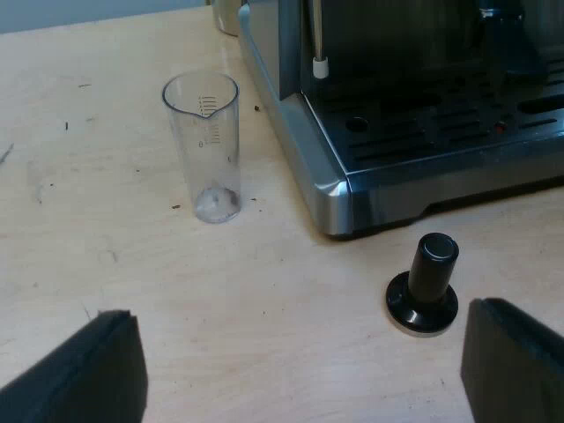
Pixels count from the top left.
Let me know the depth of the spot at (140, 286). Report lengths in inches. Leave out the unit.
15.4
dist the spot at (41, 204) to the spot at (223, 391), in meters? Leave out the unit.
0.232
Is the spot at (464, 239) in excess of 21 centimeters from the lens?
yes
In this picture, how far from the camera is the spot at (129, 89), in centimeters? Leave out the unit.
55.8
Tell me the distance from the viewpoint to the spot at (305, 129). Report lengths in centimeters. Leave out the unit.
43.2
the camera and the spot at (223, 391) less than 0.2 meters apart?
no
